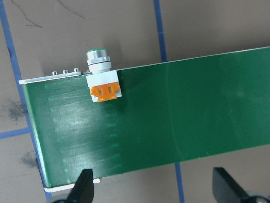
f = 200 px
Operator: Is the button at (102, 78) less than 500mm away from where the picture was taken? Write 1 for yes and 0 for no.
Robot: 1
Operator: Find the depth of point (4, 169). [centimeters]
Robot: 33.5cm
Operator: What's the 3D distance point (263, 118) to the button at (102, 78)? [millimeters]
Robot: 250mm
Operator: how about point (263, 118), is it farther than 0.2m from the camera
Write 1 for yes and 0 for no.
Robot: 1
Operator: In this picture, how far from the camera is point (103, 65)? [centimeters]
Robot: 25.4cm
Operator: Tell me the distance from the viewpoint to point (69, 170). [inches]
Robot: 10.8in
